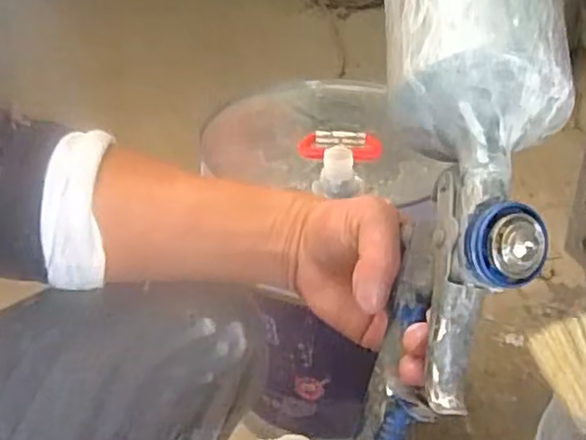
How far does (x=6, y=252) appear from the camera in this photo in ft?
1.33

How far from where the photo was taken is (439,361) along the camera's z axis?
29.7cm

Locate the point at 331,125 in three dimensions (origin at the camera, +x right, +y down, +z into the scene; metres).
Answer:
(0.043, -0.096, 0.704)

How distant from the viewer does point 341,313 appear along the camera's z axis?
0.39 metres

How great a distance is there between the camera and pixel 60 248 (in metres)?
0.39

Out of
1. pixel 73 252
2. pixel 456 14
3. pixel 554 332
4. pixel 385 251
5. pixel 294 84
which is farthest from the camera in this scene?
pixel 294 84

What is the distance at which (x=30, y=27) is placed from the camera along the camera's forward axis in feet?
6.01

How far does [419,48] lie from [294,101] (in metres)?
0.46

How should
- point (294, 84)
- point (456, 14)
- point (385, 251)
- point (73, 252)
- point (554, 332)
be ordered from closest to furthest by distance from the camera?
point (554, 332) < point (456, 14) < point (385, 251) < point (73, 252) < point (294, 84)

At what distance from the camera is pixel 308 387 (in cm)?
69.8

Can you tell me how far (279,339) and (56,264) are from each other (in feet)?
1.05

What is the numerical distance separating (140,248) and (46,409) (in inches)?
3.87

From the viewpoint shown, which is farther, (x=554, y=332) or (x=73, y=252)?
(x=73, y=252)

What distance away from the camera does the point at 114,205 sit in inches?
15.59

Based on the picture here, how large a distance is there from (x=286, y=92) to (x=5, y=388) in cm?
46.3

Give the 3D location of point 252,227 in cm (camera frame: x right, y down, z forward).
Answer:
(-2.1, 0.5, 40.3)

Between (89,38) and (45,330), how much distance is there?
1583 millimetres

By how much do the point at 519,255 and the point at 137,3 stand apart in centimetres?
178.6

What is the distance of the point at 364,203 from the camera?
355 millimetres

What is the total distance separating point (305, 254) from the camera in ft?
1.29

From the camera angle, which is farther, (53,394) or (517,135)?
(53,394)

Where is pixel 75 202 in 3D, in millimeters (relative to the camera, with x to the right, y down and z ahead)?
(-112, -8, 389)

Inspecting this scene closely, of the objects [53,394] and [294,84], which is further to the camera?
[294,84]
